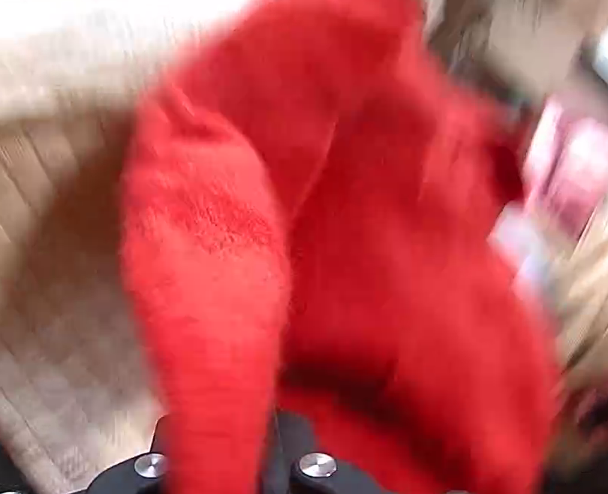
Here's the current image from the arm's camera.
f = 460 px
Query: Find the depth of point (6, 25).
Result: It's about 0.229 meters away.
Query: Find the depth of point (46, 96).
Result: It's about 0.213 meters away.
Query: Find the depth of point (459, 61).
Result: It's about 2.448 meters away.
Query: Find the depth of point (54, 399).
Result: It's about 0.201 meters away.
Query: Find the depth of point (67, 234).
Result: It's about 0.229 meters away.
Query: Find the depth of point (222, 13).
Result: It's about 0.288 meters away.
